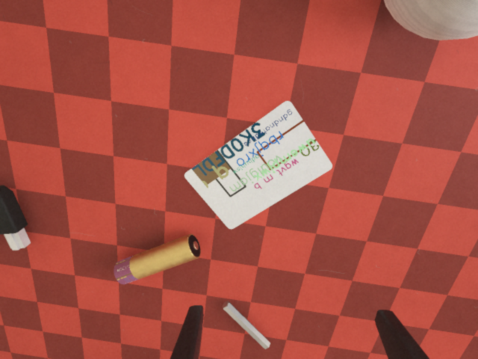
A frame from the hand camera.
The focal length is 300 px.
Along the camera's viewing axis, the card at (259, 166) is 20 centimeters out.
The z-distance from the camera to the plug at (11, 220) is 21 centimeters.
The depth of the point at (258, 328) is 26 centimeters.
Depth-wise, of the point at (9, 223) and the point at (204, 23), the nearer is the point at (204, 23).
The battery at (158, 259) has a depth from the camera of 21 centimeters.
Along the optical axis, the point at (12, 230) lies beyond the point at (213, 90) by 4 centimeters.
